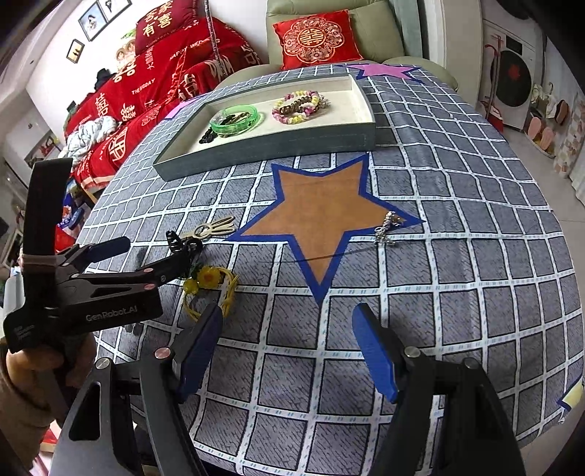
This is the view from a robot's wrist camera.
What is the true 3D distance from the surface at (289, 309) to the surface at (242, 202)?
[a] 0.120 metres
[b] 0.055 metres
a
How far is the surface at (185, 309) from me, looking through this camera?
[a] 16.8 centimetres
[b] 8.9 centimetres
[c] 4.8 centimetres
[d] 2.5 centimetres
a
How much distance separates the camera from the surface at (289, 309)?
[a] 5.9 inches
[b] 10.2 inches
a
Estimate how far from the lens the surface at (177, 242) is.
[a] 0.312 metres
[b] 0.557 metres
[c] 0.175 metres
c
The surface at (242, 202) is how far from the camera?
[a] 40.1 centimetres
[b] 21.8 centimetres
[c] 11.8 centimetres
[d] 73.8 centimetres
b
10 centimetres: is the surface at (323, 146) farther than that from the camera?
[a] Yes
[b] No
a
